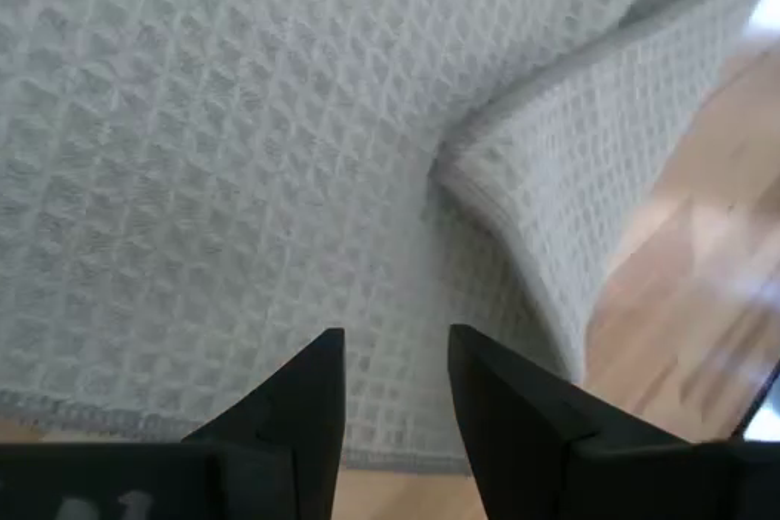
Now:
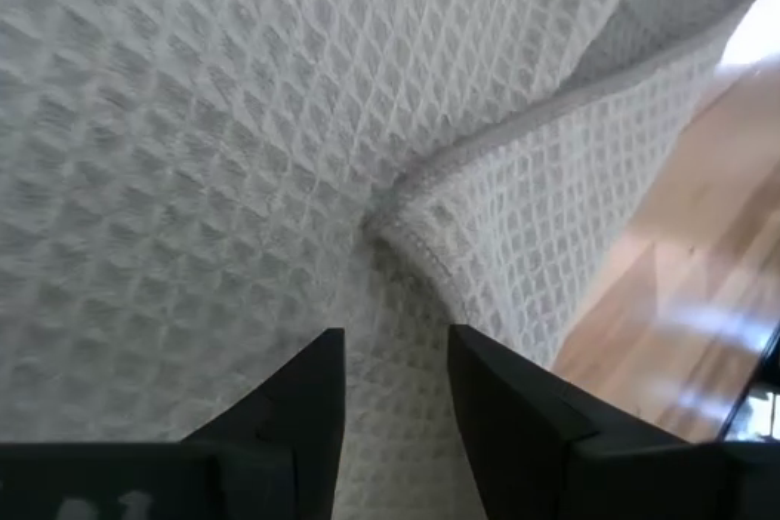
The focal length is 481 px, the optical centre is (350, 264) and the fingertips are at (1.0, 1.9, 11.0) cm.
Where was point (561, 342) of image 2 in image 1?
[605, 278]
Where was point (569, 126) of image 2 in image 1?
[601, 72]
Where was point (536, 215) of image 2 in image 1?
[578, 155]
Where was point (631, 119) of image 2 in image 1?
[658, 62]
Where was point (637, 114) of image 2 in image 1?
[664, 58]
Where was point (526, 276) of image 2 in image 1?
[572, 209]
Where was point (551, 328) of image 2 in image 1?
[596, 258]
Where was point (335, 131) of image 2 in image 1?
[392, 77]
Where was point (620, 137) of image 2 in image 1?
[649, 80]
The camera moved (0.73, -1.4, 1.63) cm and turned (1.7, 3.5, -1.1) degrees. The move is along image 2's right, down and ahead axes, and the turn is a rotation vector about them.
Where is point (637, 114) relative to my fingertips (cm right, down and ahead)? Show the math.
In image 1: (664, 58)
Lens distortion: small, but the parallax is too slight for a reliable depth
Depth by eye: about 18.0 cm
Right of the camera = (x - centre x) * depth / focal length = (637 - 350) * 18.0 / 481 = 10.7 cm
Down from the camera = (y - centre y) * depth / focal length = (114 - 264) * 18.0 / 481 = -5.6 cm
From the fingertips = (right, down, depth) - fingertips = (10.7, -5.6, 18.0) - (1.0, 1.9, 11.0) = (9.7, -7.5, 7.0) cm
Between the fingers? no
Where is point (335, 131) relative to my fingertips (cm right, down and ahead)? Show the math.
In image 1: (392, 77)
Lens distortion: small
Without the rotation = (392, 77) rotated by (-1.7, -3.5, 1.1) degrees = (366, 94)
Shift in y = 94 - 131 = -37 px
Pixels from centre = 94 - 264 = -170 px
Depth = (focal length * move down - pixels from centre * move ahead) / shift = (481 * (-1.4) - (-170) * 1.63) / (-37) = (-673.4 - (-277.1)) / (-37) = -396.3 / (-37) = 10.7 cm
Right of the camera = (x - centre x) * depth / focal length = (335 - 350) * 10.7 / 481 = -0.3 cm
Down from the camera = (y - centre y) * depth / focal length = (131 - 264) * 10.7 / 481 = -3.0 cm
From the fingertips = (right, down, depth) - fingertips = (-0.3, -3.0, 10.7) - (1.0, 1.9, 11.0) = (-1.3, -4.9, -0.3) cm
Between the fingers? no
